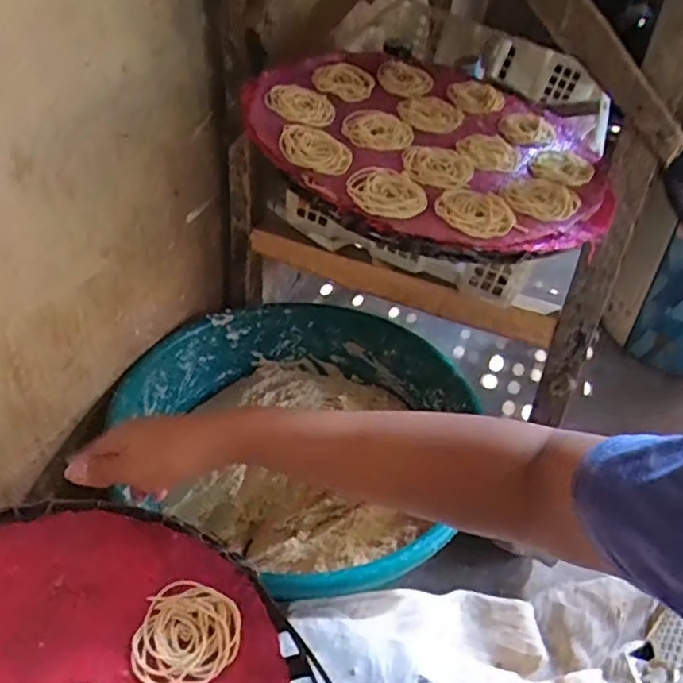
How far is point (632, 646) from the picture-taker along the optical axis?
651mm

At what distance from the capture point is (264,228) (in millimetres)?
823

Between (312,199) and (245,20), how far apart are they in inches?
11.72

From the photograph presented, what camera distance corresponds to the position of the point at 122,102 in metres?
0.61

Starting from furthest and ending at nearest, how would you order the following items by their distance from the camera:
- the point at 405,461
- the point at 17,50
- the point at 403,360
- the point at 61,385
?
the point at 403,360
the point at 61,385
the point at 17,50
the point at 405,461

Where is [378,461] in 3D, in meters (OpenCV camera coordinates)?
(0.025, 0.083, 0.422)

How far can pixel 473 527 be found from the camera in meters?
0.42

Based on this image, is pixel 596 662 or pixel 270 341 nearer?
pixel 596 662

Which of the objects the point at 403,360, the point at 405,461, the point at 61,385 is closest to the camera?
the point at 405,461

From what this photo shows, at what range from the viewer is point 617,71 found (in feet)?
1.73

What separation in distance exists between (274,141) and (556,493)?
1.218ft

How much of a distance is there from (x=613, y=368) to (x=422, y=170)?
63.9 cm

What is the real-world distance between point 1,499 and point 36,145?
34.4 cm

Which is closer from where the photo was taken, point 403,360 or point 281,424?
point 281,424

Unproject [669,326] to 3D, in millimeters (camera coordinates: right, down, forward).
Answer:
(535, -25, 1003)

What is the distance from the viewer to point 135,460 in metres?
0.44

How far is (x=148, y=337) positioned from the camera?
2.518ft

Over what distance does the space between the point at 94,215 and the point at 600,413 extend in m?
0.80

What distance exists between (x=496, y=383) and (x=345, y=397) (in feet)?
1.10

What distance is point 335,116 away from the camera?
607mm

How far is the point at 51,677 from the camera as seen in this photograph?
1.262 feet

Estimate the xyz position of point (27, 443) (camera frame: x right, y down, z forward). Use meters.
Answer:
(-0.319, 0.104, 0.623)

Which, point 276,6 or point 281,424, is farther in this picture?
point 276,6
